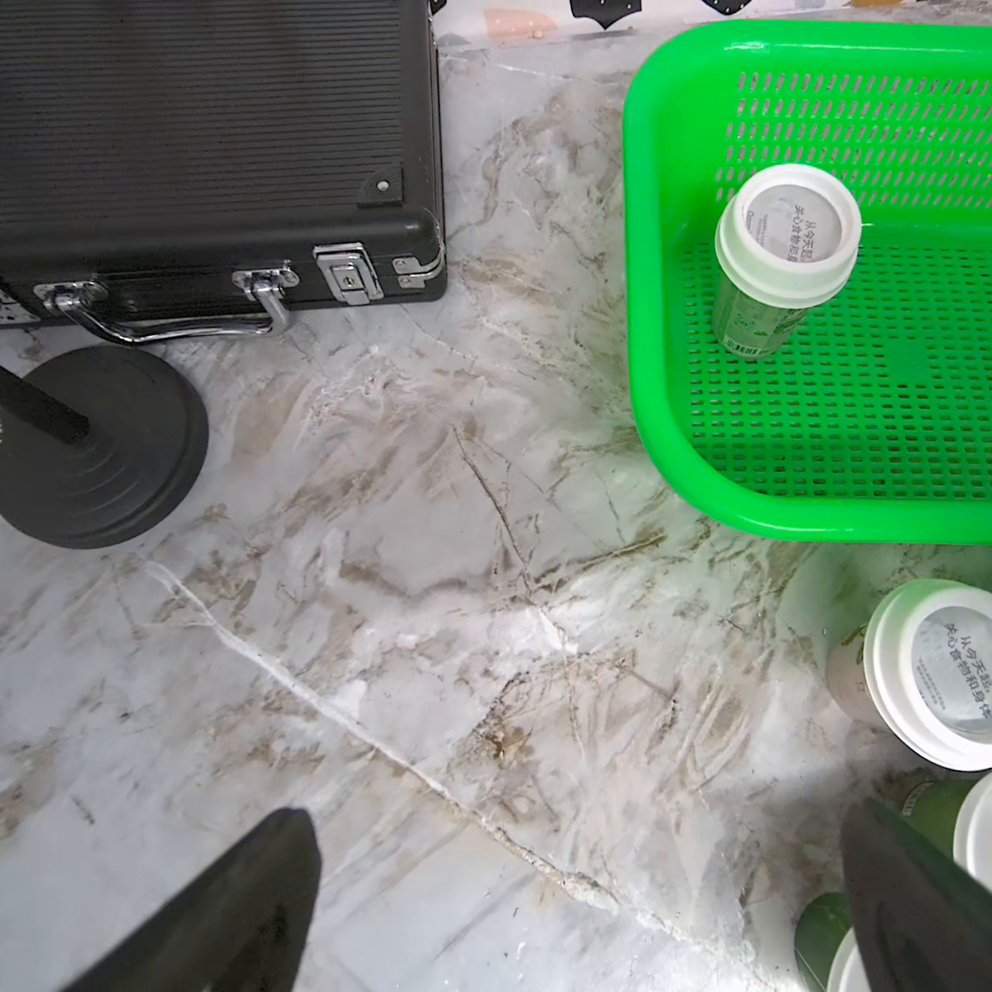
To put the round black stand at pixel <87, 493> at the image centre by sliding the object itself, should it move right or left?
right
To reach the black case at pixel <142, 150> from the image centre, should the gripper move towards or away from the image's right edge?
away from
